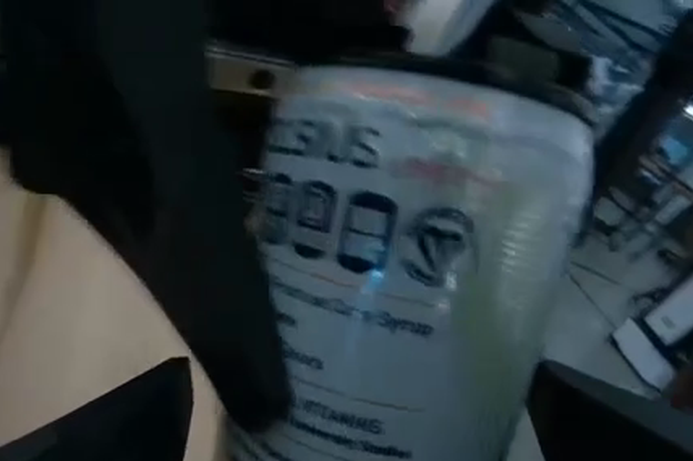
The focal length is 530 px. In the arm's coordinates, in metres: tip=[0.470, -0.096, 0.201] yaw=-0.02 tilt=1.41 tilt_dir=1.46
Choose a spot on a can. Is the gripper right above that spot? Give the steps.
Can: at (426, 164)
Spot straight below the gripper: (372, 387)
Error right in the picture ≈ -0.021 m (as if seen from straight overhead; perspective puts the point's pixel right of the landing spot)
Error up in the picture ≈ -0.009 m (as if seen from straight overhead; perspective puts the point's pixel above the landing spot)
Picture right, in the arm's axes = (cos(yaw), sin(yaw)) = (cos(-0.02), sin(-0.02)) = (1.000, -0.020)
Picture up, in the arm's axes = (-sin(yaw), cos(yaw)) = (0.020, 1.000)
Move = error right × picture right + error up × picture up = -0.021 × (1.000, -0.020) + (-0.009) × (0.020, 1.000) = (-0.021, -0.009) m
Target = tip + move = (0.470, -0.096) + (-0.021, -0.009) = (0.449, -0.105) m
Distance to move = √((-0.021)² + (-0.009)²) = 0.023 m
Lined up (within 0.02 m)? 0.023 ≥ 0.02, so no
